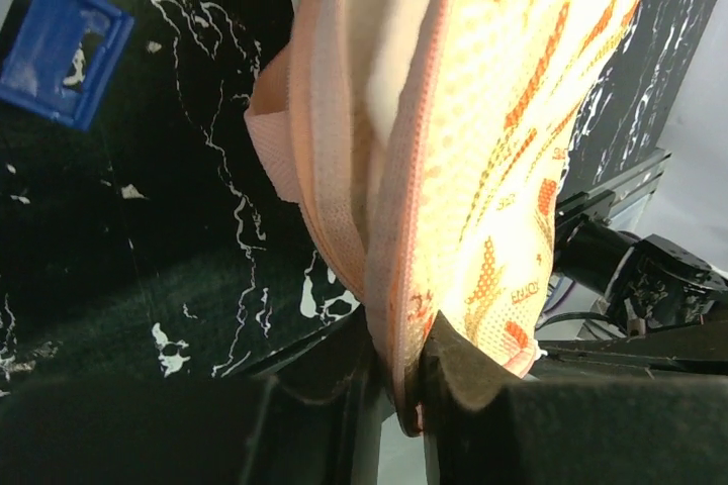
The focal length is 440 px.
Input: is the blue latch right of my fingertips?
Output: No
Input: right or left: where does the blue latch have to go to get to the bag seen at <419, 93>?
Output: right
